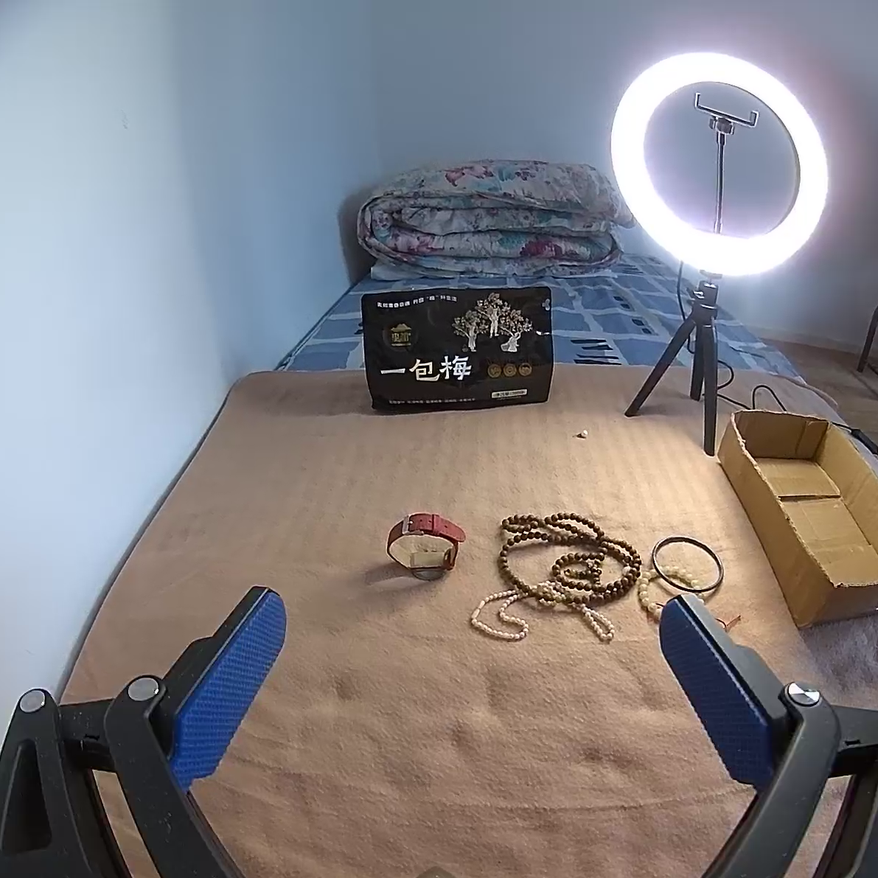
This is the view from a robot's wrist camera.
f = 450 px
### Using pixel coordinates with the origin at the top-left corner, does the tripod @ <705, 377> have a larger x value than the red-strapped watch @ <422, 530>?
Yes.

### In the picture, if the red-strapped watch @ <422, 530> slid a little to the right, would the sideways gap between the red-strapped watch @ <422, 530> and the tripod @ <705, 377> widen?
No.

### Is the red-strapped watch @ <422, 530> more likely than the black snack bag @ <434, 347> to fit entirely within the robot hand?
Yes.

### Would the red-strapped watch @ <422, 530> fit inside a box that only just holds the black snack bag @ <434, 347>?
Yes.

